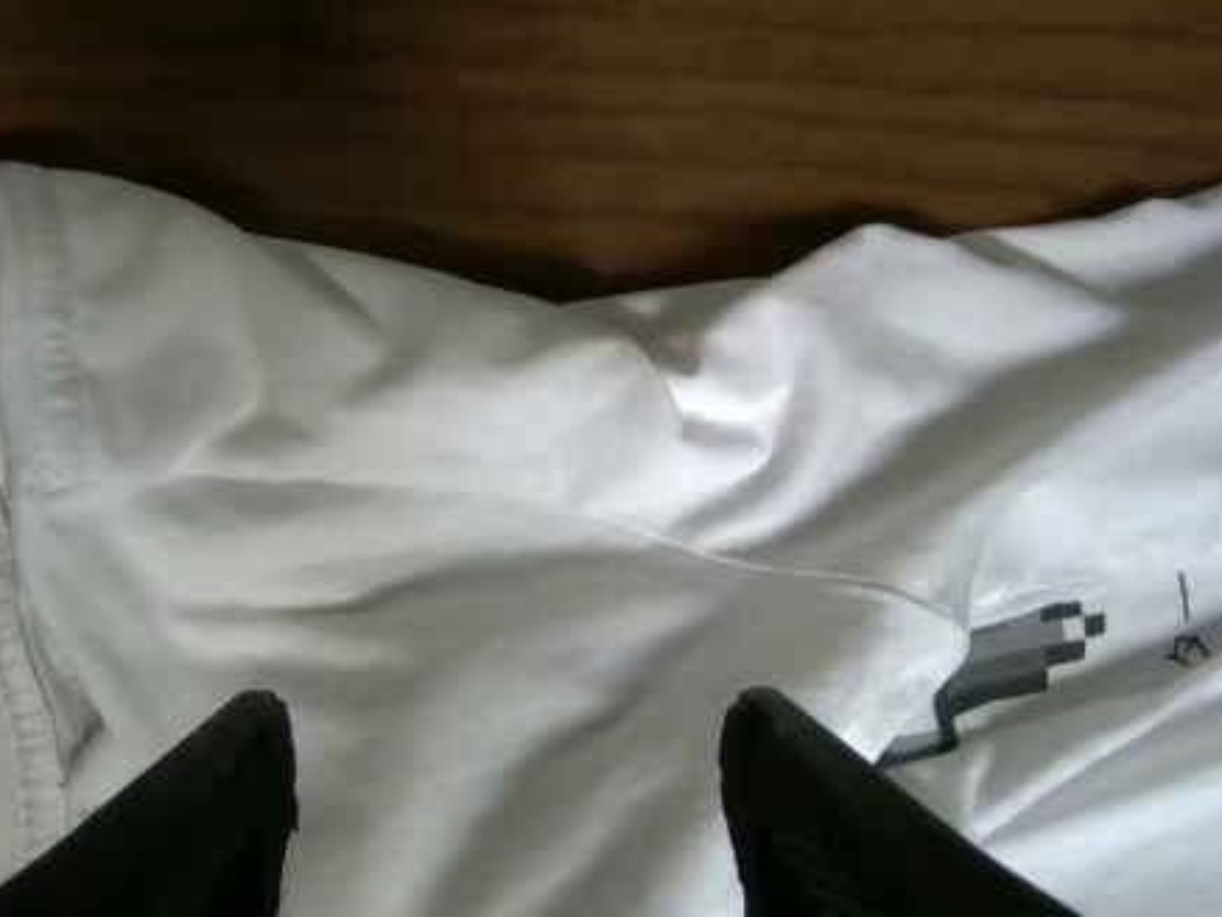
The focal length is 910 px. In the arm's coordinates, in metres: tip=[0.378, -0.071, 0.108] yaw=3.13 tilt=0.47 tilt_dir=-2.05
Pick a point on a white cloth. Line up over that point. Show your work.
White cloth: pixel (314, 473)
Where the gripper would land: (391, 544)
Offset right in the image ≈ -0.017 m
Offset up in the image ≈ 0.017 m
Image right, in the arm's axes = (cos(yaw), sin(yaw)) = (cos(3.13), sin(3.13)) = (-1.000, 0.012)
Image up, in the arm's axes = (-sin(yaw), cos(yaw)) = (-0.012, -1.000)
Move = offset right × image right + offset up × image up = -0.017 × (-1.000, 0.012) + 0.017 × (-0.012, -1.000) = (0.017, -0.017) m
Target = tip + move = (0.378, -0.071) + (0.017, -0.017) = (0.395, -0.088) m
Length of the move = √(0.017² + (-0.017)²) = 0.024 m
Lined up before moving (within 0.02 m)? 0.024 ≥ 0.02, so no
